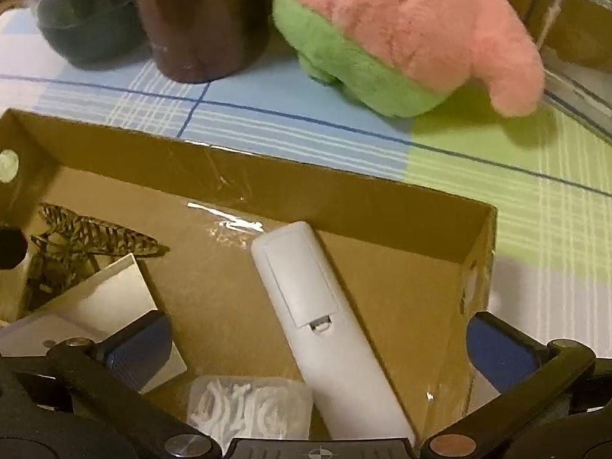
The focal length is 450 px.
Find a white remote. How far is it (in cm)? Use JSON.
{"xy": [356, 401], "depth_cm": 21.2}
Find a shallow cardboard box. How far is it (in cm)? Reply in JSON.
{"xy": [409, 253], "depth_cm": 26.8}
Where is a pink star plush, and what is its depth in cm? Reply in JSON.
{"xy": [386, 5], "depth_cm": 24.5}
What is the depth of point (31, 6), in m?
0.336
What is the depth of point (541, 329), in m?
0.238
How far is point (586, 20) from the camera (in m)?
0.279
